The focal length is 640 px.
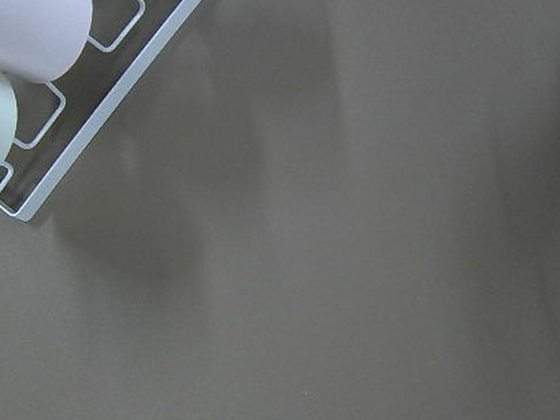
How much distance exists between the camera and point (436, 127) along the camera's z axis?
15.42 inches

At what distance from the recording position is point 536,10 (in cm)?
39.6

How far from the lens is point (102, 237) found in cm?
42.9

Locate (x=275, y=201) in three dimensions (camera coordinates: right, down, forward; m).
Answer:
(-0.003, -0.005, 0.405)

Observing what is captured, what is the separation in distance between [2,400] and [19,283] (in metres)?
0.076

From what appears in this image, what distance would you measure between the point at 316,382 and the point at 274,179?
0.130m

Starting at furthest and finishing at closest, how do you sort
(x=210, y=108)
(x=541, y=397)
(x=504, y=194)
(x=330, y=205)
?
(x=210, y=108) > (x=330, y=205) > (x=504, y=194) > (x=541, y=397)

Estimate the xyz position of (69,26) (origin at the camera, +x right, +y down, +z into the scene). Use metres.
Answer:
(-0.114, -0.100, 0.357)

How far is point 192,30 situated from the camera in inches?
17.90

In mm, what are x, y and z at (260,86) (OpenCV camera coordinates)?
(-13, -82, 429)

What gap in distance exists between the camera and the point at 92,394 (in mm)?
401

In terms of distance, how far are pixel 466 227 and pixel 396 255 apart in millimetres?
44

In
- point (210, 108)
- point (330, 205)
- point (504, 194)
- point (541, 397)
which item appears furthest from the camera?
point (210, 108)

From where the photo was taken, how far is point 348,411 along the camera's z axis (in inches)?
14.16

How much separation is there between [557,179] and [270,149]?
0.578 ft

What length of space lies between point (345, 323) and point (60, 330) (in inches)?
7.38

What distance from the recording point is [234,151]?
422mm

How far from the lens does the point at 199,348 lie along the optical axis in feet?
1.286

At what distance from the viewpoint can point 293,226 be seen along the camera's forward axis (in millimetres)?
397

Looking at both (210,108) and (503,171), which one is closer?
(503,171)

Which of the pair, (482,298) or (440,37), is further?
(440,37)

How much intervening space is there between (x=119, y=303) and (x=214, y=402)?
0.091 m

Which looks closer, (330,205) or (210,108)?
(330,205)
